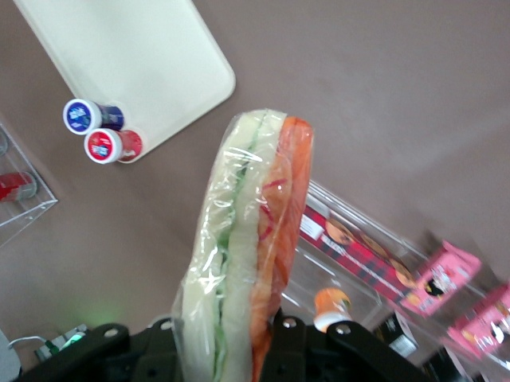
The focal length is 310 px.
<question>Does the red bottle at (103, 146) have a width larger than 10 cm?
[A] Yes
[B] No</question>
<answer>[B] No</answer>
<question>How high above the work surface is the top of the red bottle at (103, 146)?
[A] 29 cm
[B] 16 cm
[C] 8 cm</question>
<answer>[C] 8 cm</answer>
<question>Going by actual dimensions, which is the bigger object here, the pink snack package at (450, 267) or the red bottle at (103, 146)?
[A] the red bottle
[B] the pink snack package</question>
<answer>[B] the pink snack package</answer>
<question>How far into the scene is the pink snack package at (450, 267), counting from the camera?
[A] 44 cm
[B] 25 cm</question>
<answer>[A] 44 cm</answer>
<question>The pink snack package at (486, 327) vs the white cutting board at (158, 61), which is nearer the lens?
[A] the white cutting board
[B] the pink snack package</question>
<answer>[B] the pink snack package</answer>
